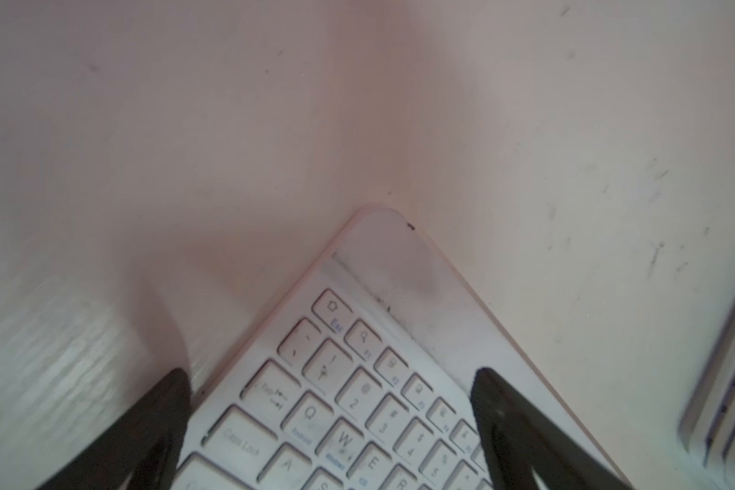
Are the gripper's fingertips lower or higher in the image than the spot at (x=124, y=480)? higher
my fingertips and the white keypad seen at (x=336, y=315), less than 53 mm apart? yes
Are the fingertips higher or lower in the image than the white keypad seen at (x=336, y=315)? lower
